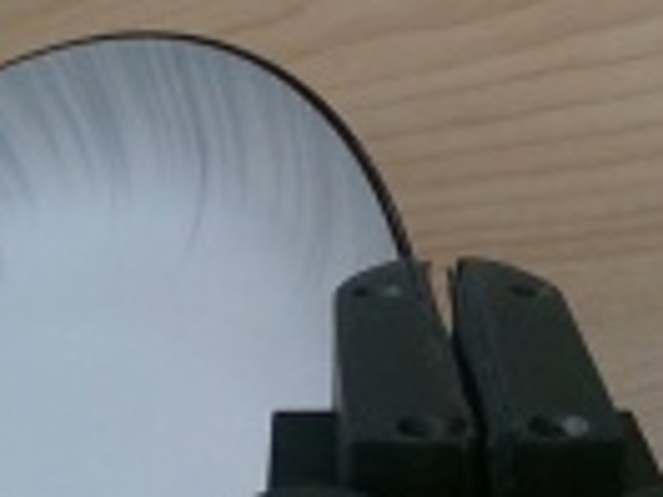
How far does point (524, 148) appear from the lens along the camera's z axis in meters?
0.21

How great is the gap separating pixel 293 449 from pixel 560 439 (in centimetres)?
2.1

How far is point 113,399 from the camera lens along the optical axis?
193 millimetres

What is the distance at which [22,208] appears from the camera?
8.23 inches

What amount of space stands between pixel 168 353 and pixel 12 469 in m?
0.04

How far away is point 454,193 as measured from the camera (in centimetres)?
20.7

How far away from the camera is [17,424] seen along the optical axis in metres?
0.20

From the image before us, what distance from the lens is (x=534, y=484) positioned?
0.250 feet

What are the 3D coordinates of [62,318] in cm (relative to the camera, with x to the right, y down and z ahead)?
(-5.0, 1.3, 20.4)

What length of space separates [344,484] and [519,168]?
0.440 feet

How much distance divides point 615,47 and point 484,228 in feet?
0.15

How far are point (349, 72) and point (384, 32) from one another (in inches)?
0.48

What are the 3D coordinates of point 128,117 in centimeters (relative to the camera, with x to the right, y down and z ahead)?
(-3.6, -2.3, 19.7)

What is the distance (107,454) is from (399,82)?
97 millimetres

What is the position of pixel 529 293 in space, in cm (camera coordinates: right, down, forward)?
(1.9, 0.4, 10.6)

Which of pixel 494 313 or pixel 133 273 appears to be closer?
pixel 494 313

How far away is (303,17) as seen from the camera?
255 millimetres

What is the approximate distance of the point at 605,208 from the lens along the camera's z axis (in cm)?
19.1

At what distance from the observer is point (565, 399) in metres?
0.08
